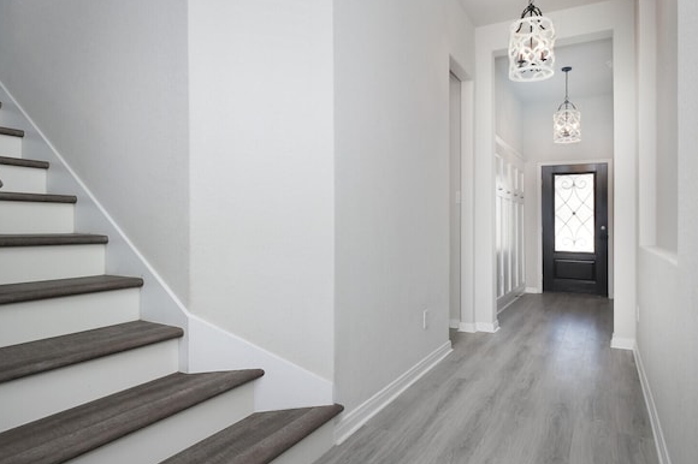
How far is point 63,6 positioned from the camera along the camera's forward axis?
2.51 metres

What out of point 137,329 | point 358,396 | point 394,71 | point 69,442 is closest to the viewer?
point 69,442

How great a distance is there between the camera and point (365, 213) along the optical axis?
2377 mm

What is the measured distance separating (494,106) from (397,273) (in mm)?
2451

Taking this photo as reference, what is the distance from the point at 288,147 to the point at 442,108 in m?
1.87

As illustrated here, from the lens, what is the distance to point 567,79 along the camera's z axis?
6068mm

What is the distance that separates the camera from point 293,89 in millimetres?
2092

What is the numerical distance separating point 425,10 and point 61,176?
99.6 inches

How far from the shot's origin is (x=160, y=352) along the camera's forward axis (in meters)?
1.85

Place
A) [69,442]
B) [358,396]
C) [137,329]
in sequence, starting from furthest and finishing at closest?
[358,396]
[137,329]
[69,442]

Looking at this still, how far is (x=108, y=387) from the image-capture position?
1.65 m

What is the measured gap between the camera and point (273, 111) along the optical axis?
207cm

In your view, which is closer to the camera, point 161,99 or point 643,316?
point 161,99

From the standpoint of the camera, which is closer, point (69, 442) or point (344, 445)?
point (69, 442)

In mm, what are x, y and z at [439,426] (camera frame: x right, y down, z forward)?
(450, 963, 2288)

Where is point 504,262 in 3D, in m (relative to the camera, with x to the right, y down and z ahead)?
(1.88, 0.37, 5.63)

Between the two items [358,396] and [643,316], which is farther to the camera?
[643,316]

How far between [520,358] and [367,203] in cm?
192

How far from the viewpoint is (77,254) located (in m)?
2.14

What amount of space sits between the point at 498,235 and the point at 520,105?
109 inches

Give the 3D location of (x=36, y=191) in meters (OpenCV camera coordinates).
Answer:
(-1.70, -0.22, 2.50)

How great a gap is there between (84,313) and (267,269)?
757 mm

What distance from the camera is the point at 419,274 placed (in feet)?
10.1
